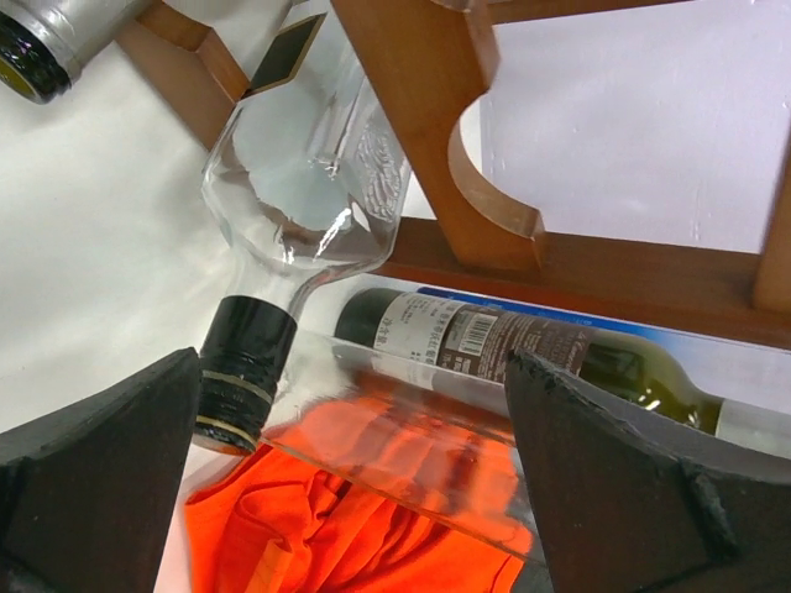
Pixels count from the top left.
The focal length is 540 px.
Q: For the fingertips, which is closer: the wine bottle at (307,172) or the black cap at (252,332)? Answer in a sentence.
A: If you compare the wine bottle at (307,172) and the black cap at (252,332), the one nearest the gripper jaws is the black cap.
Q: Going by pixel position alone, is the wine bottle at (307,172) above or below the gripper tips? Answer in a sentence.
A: In the image, the wine bottle at (307,172) is above the gripper tips.
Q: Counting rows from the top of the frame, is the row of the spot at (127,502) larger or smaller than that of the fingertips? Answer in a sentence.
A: The row number is larger for the spot at (127,502).
